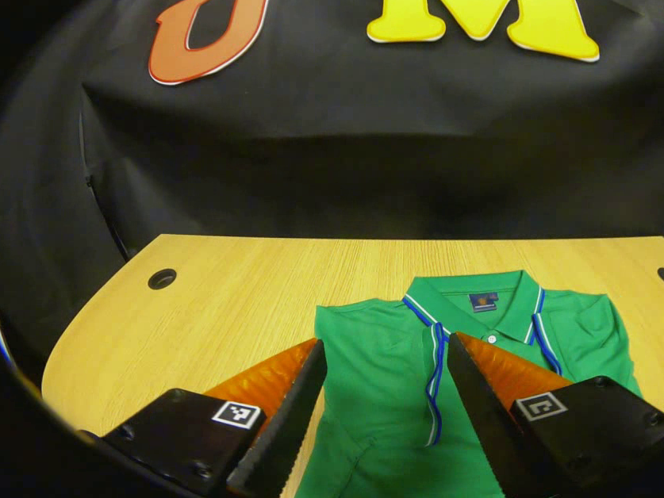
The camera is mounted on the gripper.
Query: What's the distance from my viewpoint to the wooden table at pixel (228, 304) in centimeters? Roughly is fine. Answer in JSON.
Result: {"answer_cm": 28}
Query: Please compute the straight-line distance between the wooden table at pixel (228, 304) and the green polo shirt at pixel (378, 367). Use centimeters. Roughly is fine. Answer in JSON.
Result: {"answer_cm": 19}
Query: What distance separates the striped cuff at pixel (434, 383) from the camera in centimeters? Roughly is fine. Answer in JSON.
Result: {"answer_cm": 16}
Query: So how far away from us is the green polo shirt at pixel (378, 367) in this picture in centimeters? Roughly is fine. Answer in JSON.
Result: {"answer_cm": 18}
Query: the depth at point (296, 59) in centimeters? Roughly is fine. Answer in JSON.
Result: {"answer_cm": 22}
